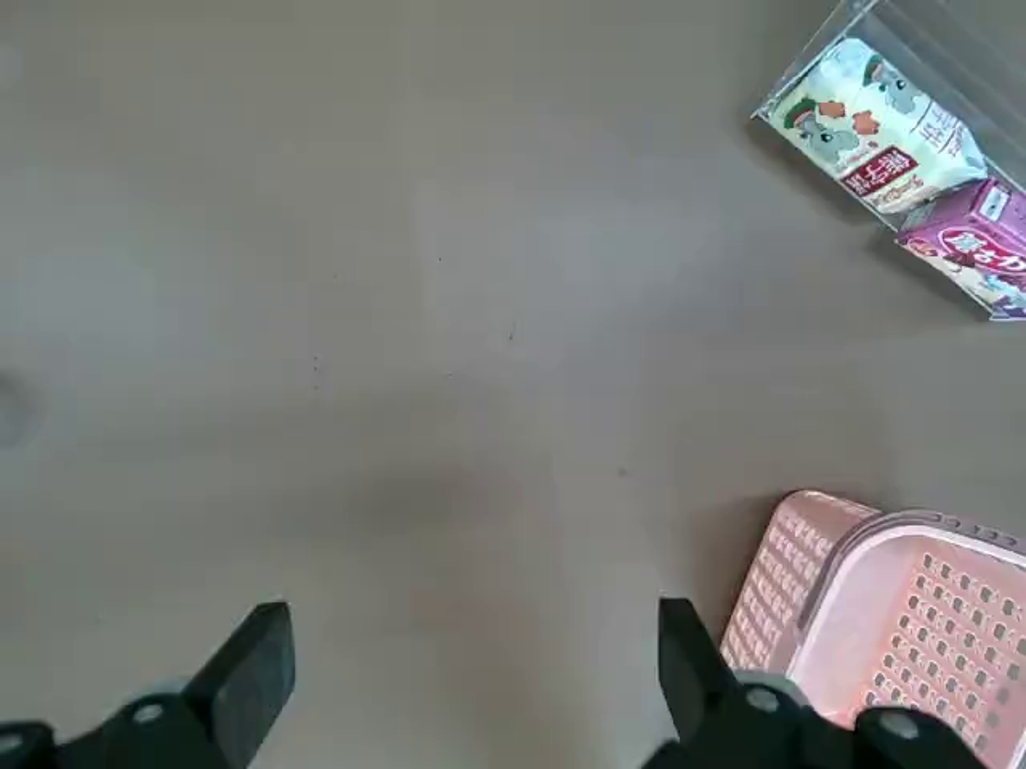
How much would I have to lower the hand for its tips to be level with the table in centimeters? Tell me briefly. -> To bring its tips level with the table, the hand must descend 46.3 cm.
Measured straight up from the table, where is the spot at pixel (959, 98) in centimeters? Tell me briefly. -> Relative to the table, the height of the spot at pixel (959, 98) is 11.1 cm.
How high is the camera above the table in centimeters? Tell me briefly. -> The camera is 61.0 cm above the table.
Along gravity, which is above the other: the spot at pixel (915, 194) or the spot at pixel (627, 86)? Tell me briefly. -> The one that's higher is the spot at pixel (915, 194).
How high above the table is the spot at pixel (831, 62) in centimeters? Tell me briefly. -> Measured up from the table, the spot at pixel (831, 62) is at 11.6 cm.
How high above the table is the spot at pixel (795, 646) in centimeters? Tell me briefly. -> The spot at pixel (795, 646) is 14.4 cm above the table.
